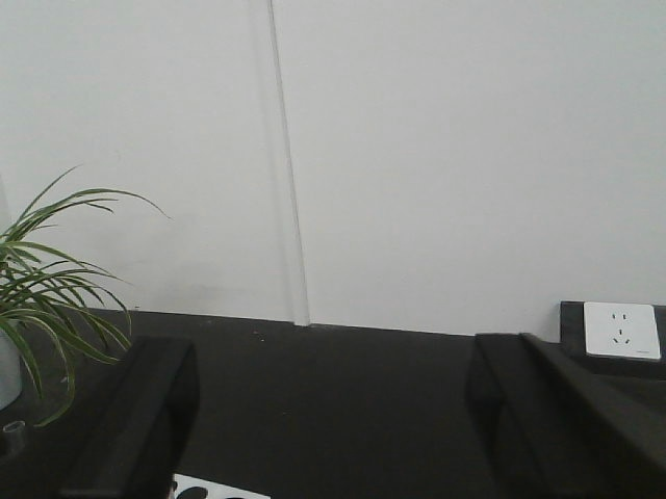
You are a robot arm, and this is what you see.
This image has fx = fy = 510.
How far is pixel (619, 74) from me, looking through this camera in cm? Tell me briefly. Roughly 67.7 cm.
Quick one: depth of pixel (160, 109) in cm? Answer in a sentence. Pixel (160, 109) sits about 96.9 cm away.
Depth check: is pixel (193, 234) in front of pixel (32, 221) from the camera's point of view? No.
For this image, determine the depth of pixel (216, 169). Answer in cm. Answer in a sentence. I'd estimate 95.4 cm.
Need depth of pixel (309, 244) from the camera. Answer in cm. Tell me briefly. Roughly 91.9 cm from the viewpoint.
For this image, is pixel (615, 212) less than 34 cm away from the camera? No.
